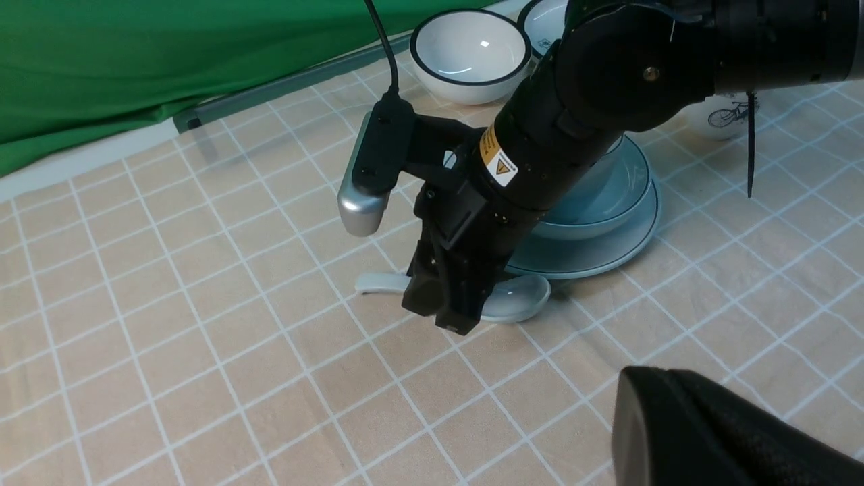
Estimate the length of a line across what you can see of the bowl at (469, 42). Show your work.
True size ≈ 10.8 cm
Edges: (412, 57), (530, 57)
Apparent size = 530 - 412 = 118 px
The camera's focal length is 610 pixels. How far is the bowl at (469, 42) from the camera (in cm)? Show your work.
Depth = focal length × true size / apparent size = 610 × 10.8 / 118 = 55.8 cm
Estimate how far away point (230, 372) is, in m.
0.42
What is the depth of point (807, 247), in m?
0.47
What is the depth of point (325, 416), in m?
0.39
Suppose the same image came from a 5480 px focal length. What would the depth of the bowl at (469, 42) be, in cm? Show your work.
Depth = focal length × true size / apparent size = 5480 × 10.8 / 118 = 501.6 cm
